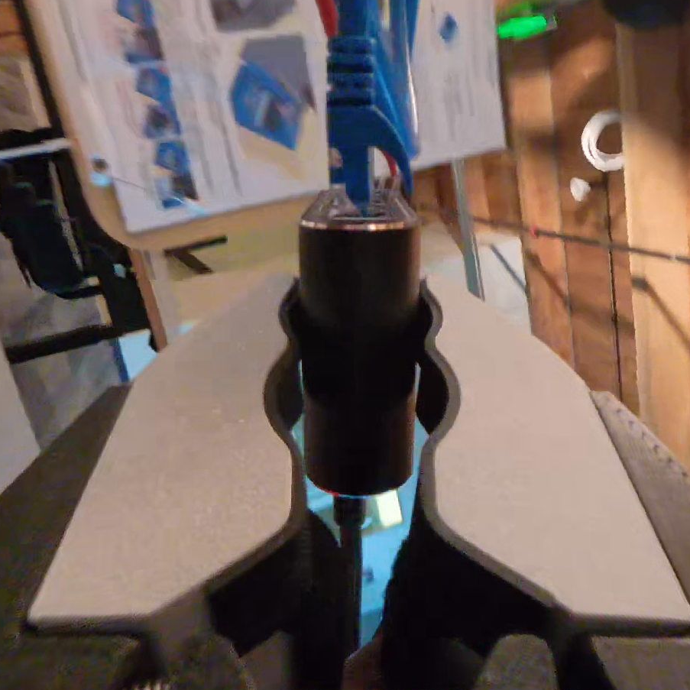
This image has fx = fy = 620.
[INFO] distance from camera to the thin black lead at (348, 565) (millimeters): 132
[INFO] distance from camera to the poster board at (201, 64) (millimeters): 505
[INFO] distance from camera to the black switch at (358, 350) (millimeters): 112
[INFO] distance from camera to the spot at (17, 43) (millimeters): 2372
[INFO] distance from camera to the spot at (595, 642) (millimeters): 62
